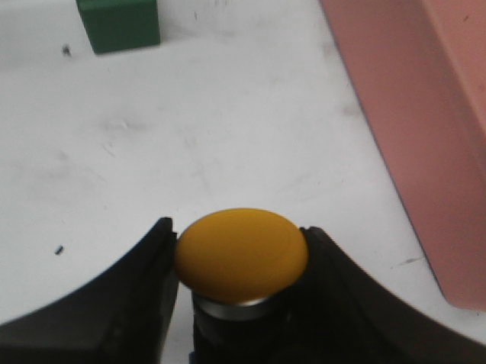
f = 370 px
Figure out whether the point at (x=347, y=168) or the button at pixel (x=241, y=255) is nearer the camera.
the button at pixel (x=241, y=255)
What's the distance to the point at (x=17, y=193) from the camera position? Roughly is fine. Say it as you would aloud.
twenty-four centimetres
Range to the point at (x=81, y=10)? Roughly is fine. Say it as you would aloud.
twenty-three centimetres
